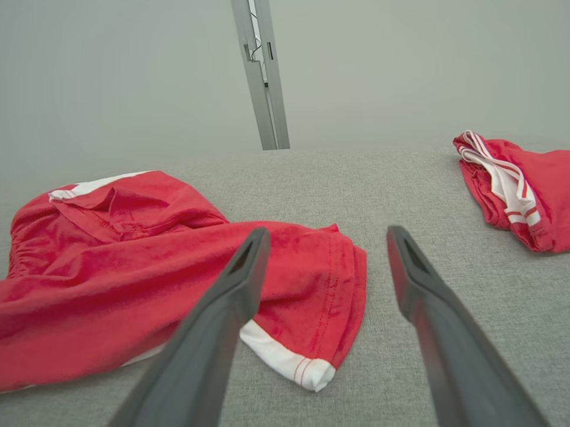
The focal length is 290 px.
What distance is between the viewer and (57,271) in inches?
9.64

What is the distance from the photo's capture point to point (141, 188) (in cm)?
34.3

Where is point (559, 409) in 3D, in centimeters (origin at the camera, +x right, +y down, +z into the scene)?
(14.8, 10.7, 13.8)

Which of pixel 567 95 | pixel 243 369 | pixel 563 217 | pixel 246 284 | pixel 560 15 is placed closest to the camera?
pixel 246 284

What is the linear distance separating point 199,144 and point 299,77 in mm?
326

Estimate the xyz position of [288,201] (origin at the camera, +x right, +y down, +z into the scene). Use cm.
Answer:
(0.4, -1.3, 32.3)

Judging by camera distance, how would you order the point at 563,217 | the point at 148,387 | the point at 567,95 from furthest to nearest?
1. the point at 567,95
2. the point at 563,217
3. the point at 148,387

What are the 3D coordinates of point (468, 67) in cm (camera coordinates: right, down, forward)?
(41.4, -33.1, 61.2)

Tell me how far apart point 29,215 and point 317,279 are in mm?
297

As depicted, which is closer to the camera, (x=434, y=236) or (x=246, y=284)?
(x=246, y=284)

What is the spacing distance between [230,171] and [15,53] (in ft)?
2.534

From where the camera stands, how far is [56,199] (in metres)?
0.312

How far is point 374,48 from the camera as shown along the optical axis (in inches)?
24.70

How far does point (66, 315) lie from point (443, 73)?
764 millimetres

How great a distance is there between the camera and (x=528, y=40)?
1.842 feet

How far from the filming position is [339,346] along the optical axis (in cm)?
18.4

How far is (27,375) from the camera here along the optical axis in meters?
0.190

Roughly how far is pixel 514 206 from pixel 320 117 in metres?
0.560

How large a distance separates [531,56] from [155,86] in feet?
2.899

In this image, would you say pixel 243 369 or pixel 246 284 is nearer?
pixel 246 284

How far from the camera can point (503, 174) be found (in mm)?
271

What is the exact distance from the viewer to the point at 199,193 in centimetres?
33.6

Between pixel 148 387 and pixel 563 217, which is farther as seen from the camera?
pixel 563 217
